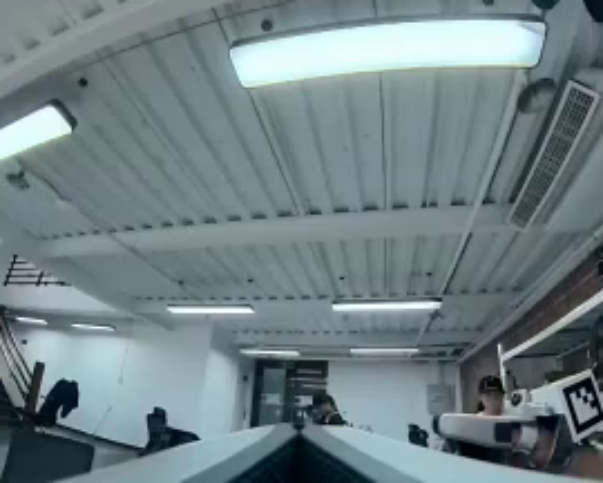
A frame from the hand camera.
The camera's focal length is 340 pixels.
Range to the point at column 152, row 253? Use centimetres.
Around 374.1 cm.

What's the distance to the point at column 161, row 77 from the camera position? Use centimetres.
Around 169.8 cm.

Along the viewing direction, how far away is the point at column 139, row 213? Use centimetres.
Roughly 298.3 cm.

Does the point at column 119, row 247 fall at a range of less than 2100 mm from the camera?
No

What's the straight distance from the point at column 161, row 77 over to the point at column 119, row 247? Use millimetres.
Roughly 2167 mm.

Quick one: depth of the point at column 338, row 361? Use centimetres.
It's roughly 533.1 cm from the lens.

